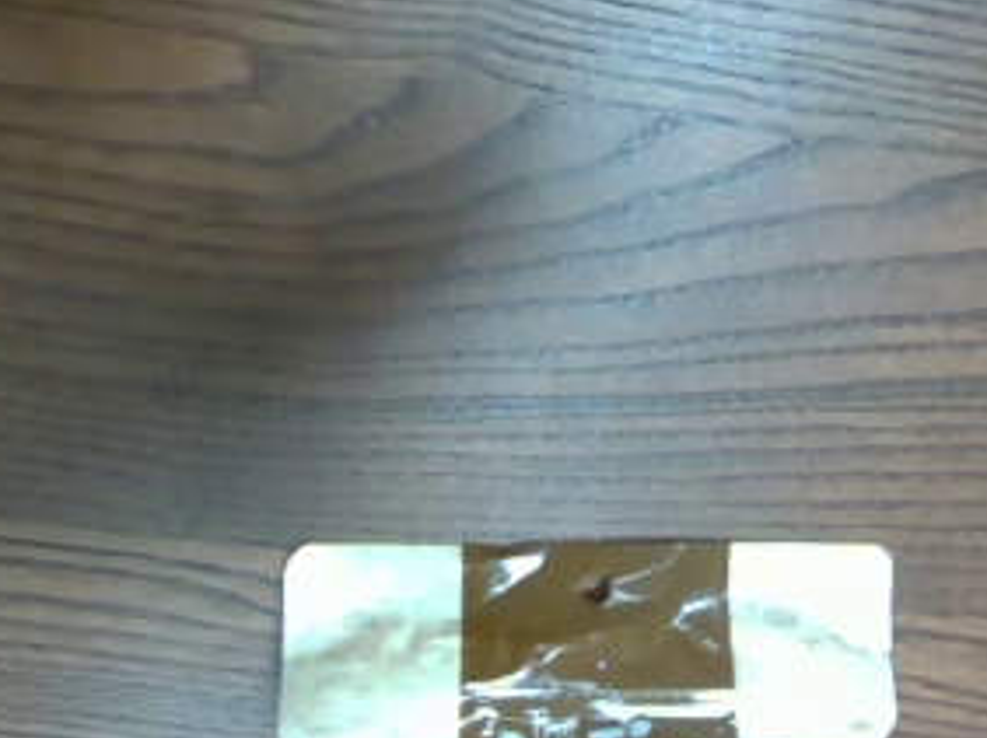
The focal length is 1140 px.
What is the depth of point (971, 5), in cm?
27.3
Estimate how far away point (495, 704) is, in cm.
27.6
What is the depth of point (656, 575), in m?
0.291
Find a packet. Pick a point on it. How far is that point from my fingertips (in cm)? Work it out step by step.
Where the fingertips would meet: at (475, 615), depth ≈ 9.5 cm
Packet: at (540, 687), depth ≈ 28.0 cm
Ahead = object depth - fingertip depth = 28.0 - 9.5 = 18.5 cm
Right of the fingertips ≈ 1.4 cm
Down from the fingertips ≈ 8.3 cm
Distance = sqrt(ahead^2 + right^2 + down^2) = sqrt(18.5^2 + 1.4^2 + 8.3^2) = 20.3 cm
